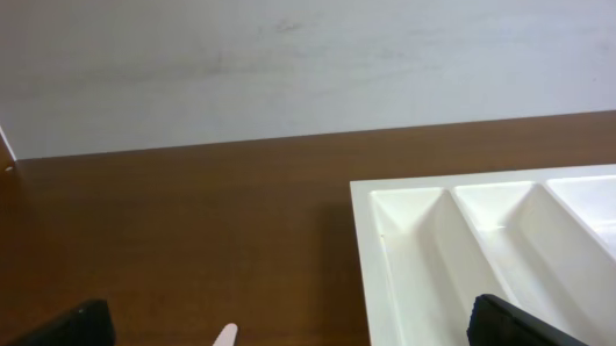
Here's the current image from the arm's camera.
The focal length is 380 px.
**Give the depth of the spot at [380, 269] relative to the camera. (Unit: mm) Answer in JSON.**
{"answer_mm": 272}

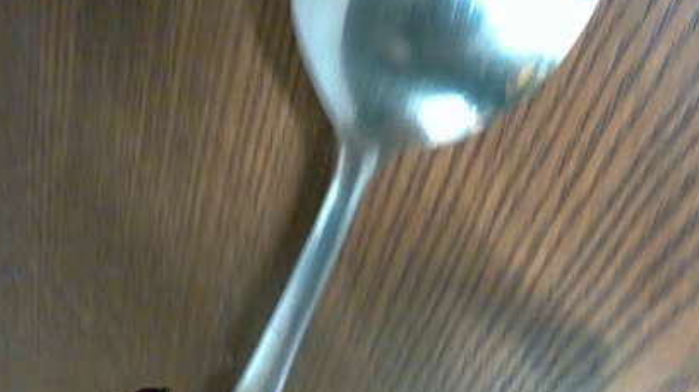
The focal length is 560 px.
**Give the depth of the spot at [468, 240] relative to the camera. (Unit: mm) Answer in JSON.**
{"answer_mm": 101}

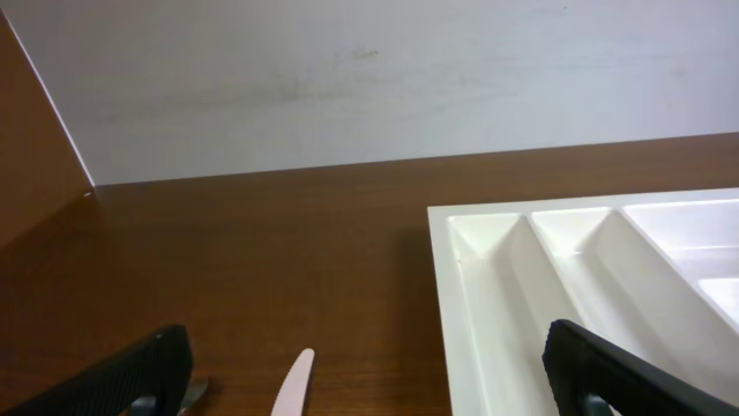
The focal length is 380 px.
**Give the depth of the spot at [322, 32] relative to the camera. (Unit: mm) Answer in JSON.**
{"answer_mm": 532}

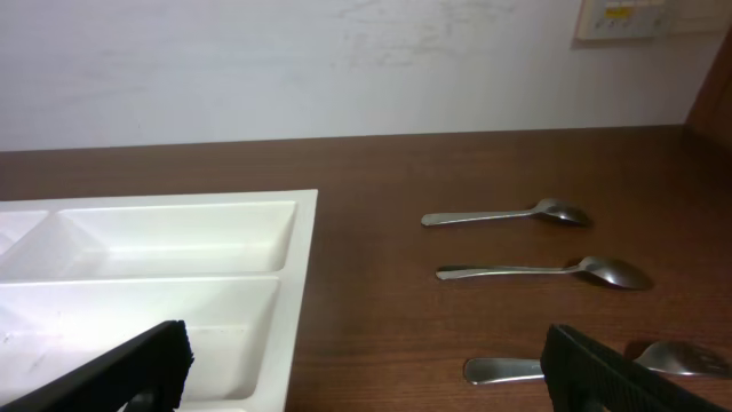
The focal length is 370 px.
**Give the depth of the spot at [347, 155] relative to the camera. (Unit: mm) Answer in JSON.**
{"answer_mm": 560}

